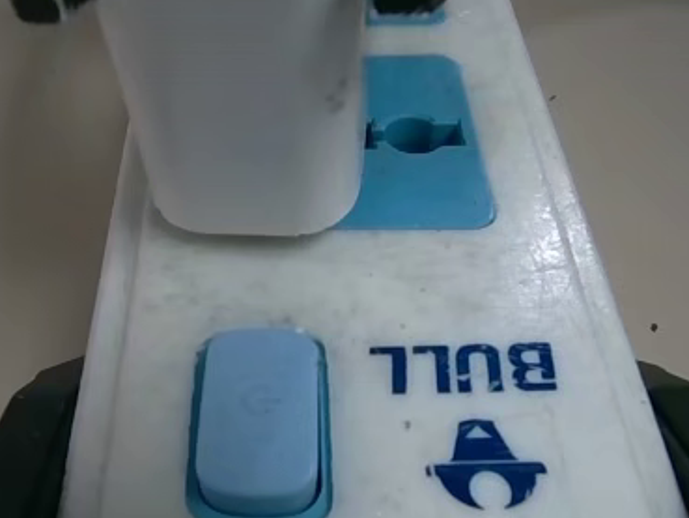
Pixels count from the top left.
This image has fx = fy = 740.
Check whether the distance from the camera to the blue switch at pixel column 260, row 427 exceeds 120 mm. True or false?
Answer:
false
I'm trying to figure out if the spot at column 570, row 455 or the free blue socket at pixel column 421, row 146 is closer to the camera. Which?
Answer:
the spot at column 570, row 455
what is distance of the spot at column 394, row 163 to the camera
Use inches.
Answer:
3.6 in
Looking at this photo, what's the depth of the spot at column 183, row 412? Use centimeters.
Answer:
7.0 cm
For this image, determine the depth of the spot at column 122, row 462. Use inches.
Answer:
2.6 in
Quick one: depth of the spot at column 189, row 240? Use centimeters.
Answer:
8.3 cm
